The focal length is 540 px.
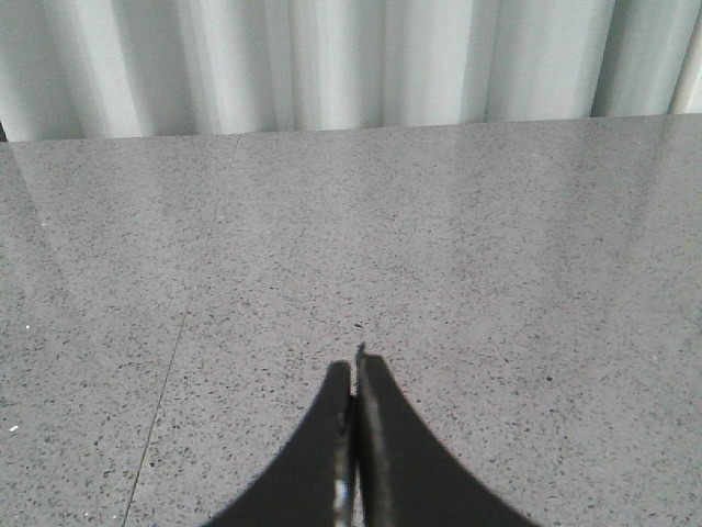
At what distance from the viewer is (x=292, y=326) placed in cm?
37.8

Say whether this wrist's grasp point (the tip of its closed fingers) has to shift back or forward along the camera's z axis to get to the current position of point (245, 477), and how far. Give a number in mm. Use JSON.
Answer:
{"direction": "forward", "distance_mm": 168}

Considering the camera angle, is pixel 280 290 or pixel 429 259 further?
pixel 429 259

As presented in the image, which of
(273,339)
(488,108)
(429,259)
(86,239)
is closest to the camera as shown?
(273,339)

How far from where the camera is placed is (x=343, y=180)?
22.08 inches

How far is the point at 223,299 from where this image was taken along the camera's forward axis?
404mm

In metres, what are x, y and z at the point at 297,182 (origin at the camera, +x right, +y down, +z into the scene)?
(-0.051, -0.070, 0.558)

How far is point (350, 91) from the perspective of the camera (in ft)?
2.151

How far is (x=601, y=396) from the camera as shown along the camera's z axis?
1.061ft

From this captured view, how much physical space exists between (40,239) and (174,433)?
26.6cm

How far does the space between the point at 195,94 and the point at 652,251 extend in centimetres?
52.8

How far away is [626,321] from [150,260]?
1.198 feet

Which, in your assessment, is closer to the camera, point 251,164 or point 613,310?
point 613,310

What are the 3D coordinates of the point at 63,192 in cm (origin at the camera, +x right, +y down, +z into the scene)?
(-28.6, -5.8, 54.8)

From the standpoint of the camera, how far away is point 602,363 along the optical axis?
345 millimetres

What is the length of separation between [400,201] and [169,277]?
8.84 inches

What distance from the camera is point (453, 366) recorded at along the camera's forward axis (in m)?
0.345

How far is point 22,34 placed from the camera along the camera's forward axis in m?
0.615

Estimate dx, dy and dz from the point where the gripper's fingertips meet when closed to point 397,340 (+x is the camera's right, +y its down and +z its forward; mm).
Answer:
(31, 29, 248)

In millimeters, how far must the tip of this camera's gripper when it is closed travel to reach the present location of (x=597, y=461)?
229

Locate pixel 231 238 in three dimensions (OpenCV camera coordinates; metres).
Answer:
(-0.101, -0.010, 0.472)

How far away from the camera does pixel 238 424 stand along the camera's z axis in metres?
0.312

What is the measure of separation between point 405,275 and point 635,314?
6.47 inches

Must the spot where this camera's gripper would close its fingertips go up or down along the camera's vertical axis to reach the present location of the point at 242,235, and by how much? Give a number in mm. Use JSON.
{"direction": "up", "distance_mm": 45}

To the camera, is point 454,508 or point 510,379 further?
point 510,379

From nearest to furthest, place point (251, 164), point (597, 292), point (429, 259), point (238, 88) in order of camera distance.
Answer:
point (597, 292), point (429, 259), point (251, 164), point (238, 88)

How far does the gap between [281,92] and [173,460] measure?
1.591 feet
